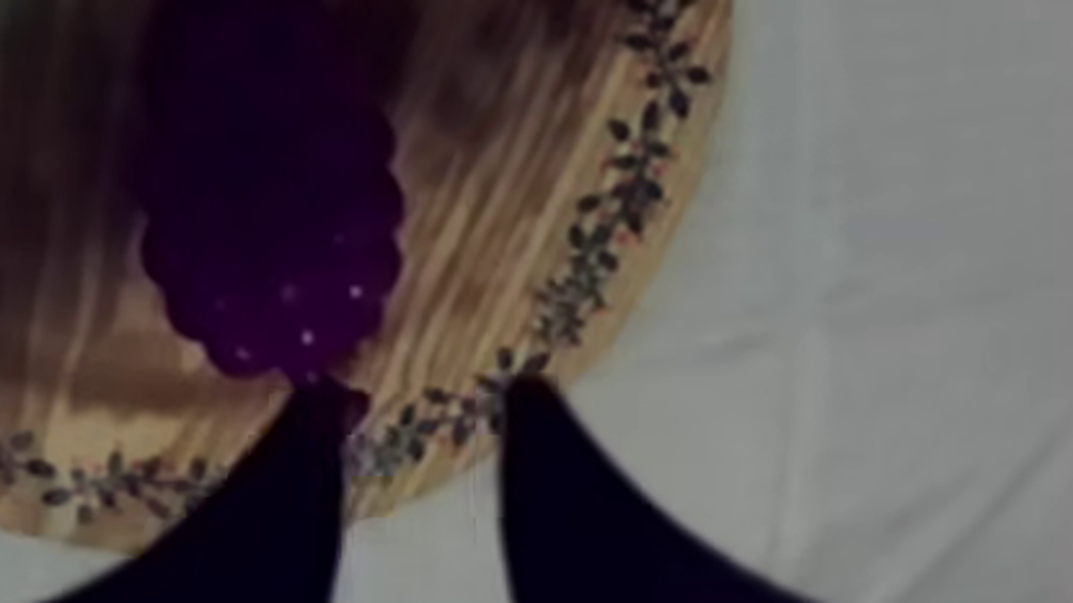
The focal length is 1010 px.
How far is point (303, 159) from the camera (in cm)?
22.0
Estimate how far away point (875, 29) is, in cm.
29.7
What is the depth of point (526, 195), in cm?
27.7
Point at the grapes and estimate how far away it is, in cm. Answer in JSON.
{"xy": [270, 182], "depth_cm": 21.9}
